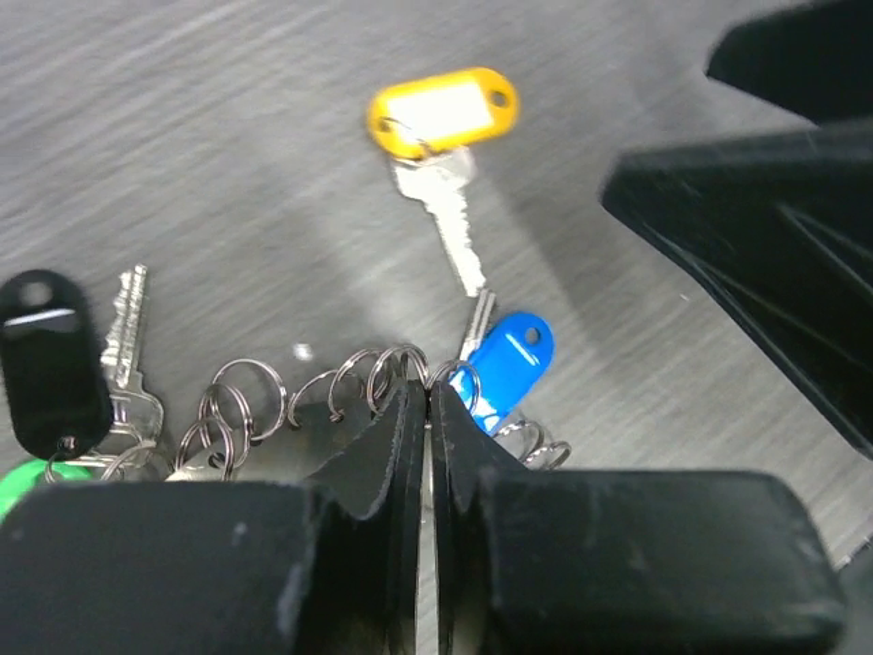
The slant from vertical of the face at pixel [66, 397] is 88°.
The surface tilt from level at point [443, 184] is 3°.
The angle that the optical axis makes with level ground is 74°.
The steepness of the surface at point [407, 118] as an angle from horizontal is 2°.
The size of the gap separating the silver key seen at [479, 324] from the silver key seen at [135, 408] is 3.3 inches.
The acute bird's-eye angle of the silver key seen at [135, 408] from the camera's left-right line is 84°.
